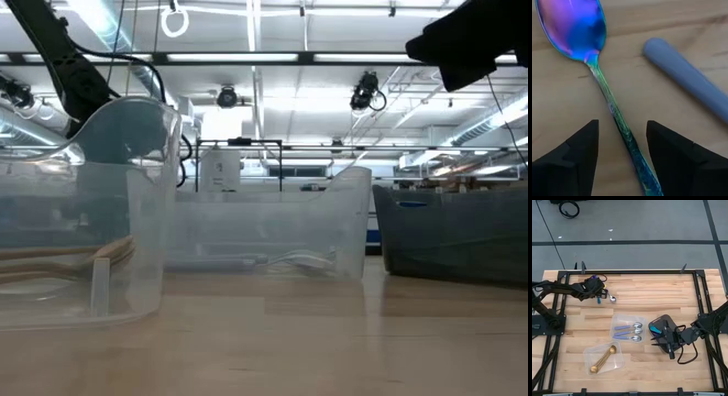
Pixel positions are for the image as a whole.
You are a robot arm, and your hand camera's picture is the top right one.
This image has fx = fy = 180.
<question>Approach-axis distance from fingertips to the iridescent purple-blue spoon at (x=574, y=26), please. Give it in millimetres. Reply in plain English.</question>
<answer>Along where the gripper points, the separation between its tips and the iridescent purple-blue spoon at (x=574, y=26) is 21mm.</answer>
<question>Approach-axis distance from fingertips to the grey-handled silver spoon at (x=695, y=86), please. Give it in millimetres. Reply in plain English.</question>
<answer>Along where the gripper points, the separation between its tips and the grey-handled silver spoon at (x=695, y=86) is 13mm.</answer>
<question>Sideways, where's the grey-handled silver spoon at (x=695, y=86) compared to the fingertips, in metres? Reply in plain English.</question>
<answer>The arm's lateral step to align the jaws with the grey-handled silver spoon at (x=695, y=86) is 0.045m to the right.</answer>
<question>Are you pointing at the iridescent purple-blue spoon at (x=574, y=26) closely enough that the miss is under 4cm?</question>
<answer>nope</answer>
